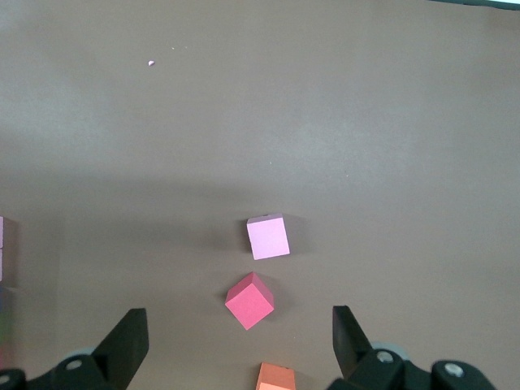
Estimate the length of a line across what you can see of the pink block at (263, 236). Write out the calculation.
Actual span ≈ 5.9 cm
Opposite edges: (249, 240), (285, 232)
Apparent span = √((285 − 249)² + (240 − 232)²) = 37 px
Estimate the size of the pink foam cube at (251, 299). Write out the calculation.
Actual span ≈ 7.2 cm
Opposite edges: (233, 314), (266, 287)
Apparent span = √((266 − 233)² + (314 − 287)²) = 43 px
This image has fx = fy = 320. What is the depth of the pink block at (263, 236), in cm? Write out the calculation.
Depth = focal length × actual span / apparent span = 320 × 5.9 / 37 = 51.0 cm
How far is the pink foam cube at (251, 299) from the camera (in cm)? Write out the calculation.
Depth = focal length × actual span / apparent span = 320 × 7.2 / 43 = 53.6 cm
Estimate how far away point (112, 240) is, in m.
0.575
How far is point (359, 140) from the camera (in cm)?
54.5
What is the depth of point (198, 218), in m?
0.566
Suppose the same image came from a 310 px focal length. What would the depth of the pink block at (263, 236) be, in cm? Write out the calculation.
Depth = focal length × actual span / apparent span = 310 × 5.9 / 37 = 49.4 cm
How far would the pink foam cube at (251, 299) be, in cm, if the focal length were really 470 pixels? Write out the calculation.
Depth = focal length × actual span / apparent span = 470 × 7.2 / 43 = 78.7 cm
